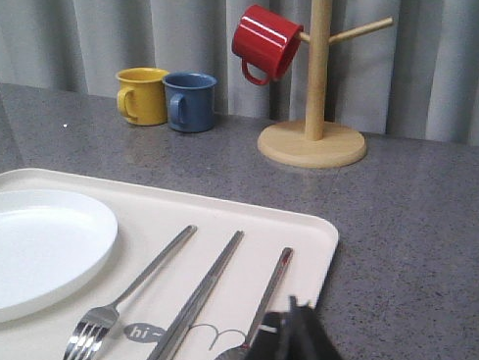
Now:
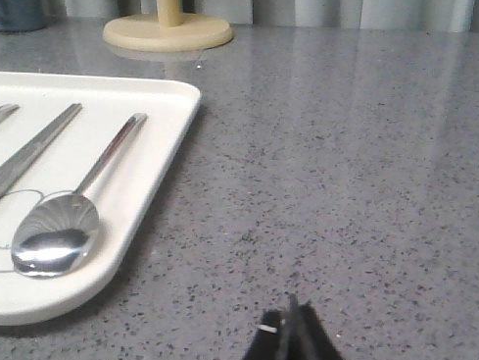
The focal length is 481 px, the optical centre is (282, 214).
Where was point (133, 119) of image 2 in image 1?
[285, 255]
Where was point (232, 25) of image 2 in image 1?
[367, 135]
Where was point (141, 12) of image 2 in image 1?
[289, 117]
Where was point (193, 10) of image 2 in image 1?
[333, 119]
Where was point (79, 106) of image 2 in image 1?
[242, 233]
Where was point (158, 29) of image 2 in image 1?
[303, 143]
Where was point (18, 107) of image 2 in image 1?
[196, 229]
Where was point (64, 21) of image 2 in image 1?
[226, 120]
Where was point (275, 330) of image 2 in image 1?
on the gripper
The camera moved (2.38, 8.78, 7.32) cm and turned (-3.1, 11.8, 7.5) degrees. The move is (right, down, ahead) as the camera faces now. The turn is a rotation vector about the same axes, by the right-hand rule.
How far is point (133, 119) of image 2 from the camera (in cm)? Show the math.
Match in image 1: (285, 255)
Lens distortion: small
Corrected for the turn = (285, 255) rotated by (3.1, -11.8, -7.5) degrees = (189, 235)
Disparity in y = 235 - 119 = 116 px
Pixels from centre = 235 - 214 = 21 px
Depth = (focal length × move down - pixels from centre × move ahead) / disparity = (481 × 8.78 - 21 × 7.32) / 116 = (4223.18 - 153.72) / 116 = 4069.46 / 116 = 35.1 cm
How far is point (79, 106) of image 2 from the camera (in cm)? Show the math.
Match in image 1: (242, 233)
Lens distortion: small
Corrected for the turn = (242, 233) rotated by (3.1, -11.8, -7.5) degrees = (141, 219)
Disparity in y = 219 - 106 = 113 px
Pixels from centre = 219 - 214 = 5 px
Depth = (focal length × move down - pixels from centre × move ahead) / disparity = (481 × 8.78 - 5 × 7.32) / 113 = (4223.18 - 36.6) / 113 = 4186.58 / 113 = 37.0 cm
